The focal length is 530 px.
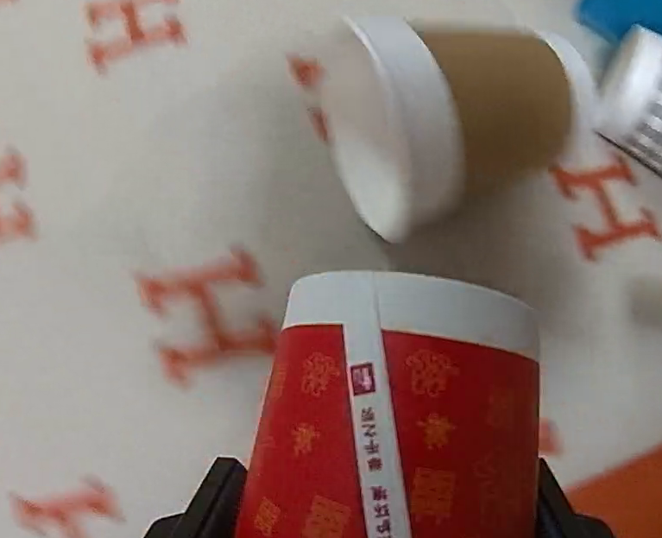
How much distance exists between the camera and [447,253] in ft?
0.683

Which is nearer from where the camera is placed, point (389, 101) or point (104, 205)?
point (389, 101)

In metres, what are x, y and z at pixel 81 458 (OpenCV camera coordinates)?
(-0.102, 0.072, 0.187)

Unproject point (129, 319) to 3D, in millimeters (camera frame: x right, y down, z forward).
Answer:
(-80, 19, 200)

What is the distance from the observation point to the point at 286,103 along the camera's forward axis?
0.221 metres

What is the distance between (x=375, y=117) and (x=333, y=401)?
0.100m

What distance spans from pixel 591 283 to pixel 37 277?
9.30 inches

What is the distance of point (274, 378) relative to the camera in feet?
0.323

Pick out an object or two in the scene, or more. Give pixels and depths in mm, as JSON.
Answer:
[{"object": "red paper cup", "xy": [396, 498], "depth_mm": 77}]

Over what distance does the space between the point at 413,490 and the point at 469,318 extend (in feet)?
0.100

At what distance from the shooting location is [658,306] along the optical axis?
0.206 metres

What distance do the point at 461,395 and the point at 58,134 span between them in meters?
0.215

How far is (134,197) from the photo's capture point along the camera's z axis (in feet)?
0.690

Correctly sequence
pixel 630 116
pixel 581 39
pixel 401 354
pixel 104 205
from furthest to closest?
1. pixel 581 39
2. pixel 104 205
3. pixel 630 116
4. pixel 401 354

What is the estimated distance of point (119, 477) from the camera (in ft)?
0.611

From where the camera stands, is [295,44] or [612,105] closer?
[612,105]

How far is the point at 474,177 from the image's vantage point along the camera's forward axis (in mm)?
167

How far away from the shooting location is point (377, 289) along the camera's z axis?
0.089 m
